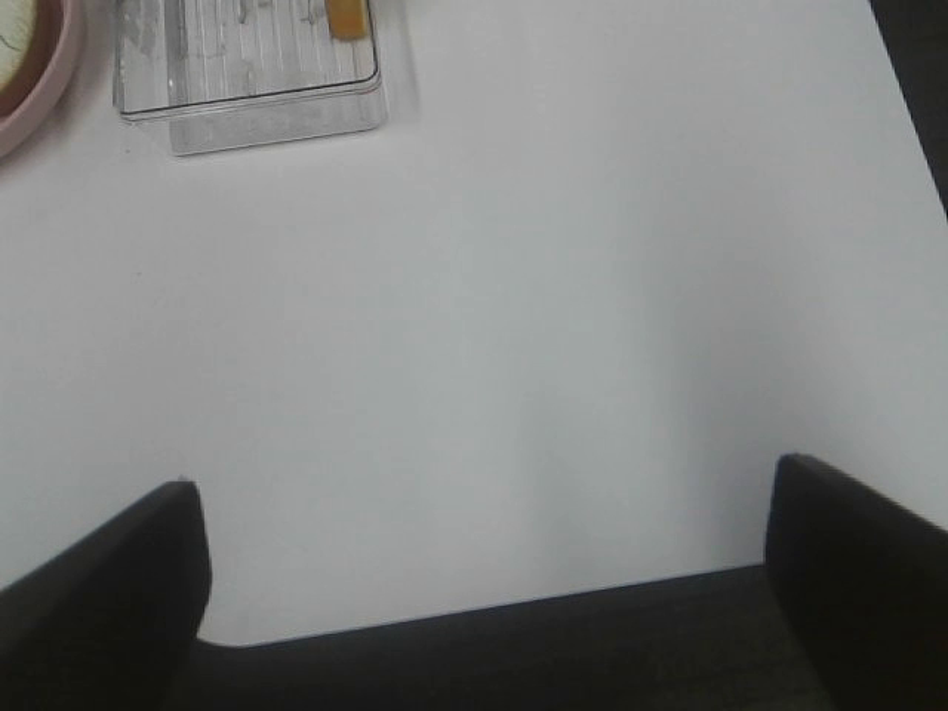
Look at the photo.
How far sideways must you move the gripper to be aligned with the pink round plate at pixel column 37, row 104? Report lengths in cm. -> 22.5 centimetres left
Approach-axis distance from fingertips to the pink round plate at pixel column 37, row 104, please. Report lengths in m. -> approximately 0.317 metres
